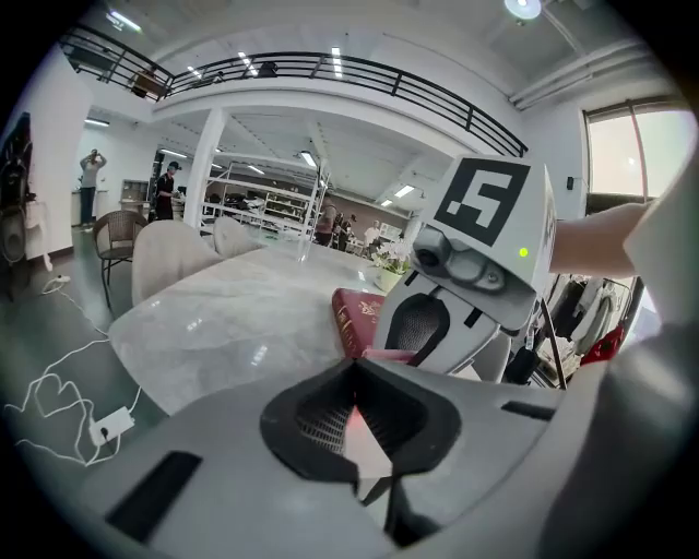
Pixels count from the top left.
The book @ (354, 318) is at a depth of 27 centimetres.
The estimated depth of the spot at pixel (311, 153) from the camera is 346 centimetres.
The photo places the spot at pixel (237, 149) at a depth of 356 centimetres.
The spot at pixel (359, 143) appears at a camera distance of 277 centimetres.
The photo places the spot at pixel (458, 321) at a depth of 11 centimetres.
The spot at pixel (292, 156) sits 376 centimetres from the camera.
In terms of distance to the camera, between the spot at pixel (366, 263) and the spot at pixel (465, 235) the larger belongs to the spot at pixel (366, 263).
